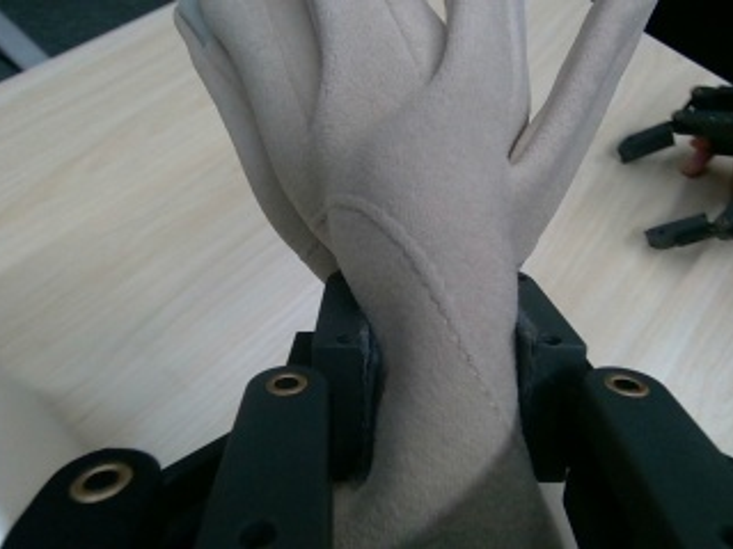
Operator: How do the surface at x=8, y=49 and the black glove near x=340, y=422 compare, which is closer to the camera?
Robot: Not found
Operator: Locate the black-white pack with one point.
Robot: Not in the image
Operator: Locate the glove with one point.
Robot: x=418, y=172
